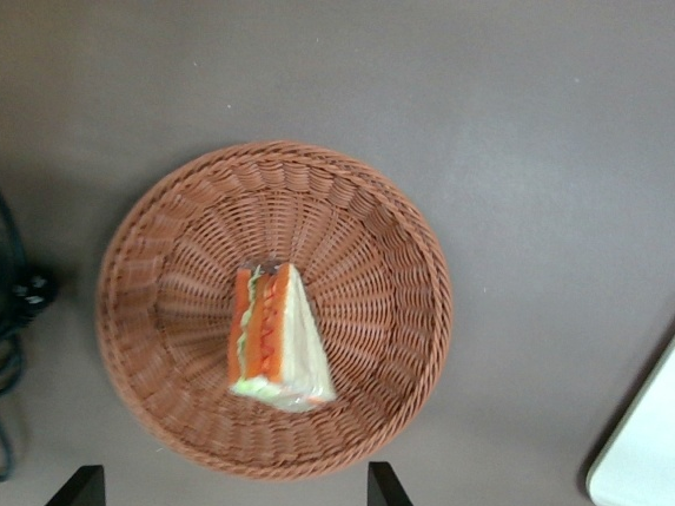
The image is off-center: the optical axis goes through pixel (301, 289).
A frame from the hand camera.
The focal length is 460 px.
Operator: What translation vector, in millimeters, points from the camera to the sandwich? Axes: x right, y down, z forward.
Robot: (-18, 36, 323)
